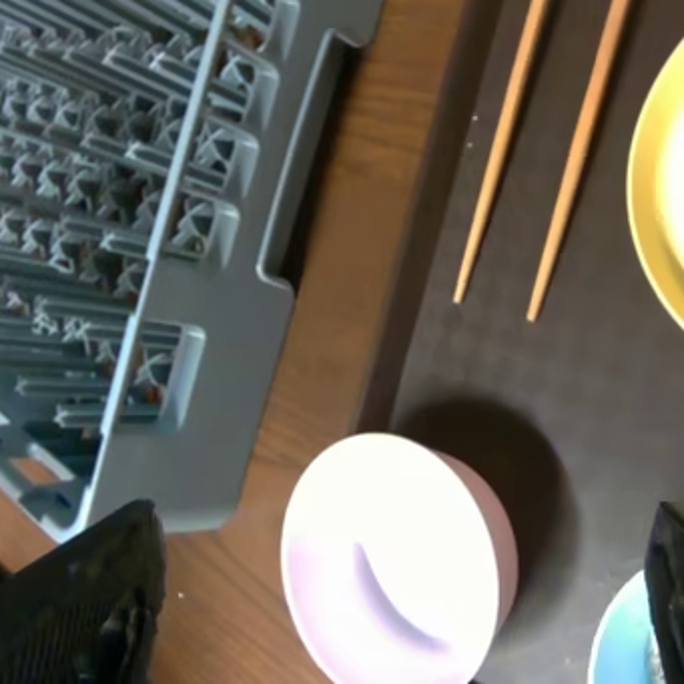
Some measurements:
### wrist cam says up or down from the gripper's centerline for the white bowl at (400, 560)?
down

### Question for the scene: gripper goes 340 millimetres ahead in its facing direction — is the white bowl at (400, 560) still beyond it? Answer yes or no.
no

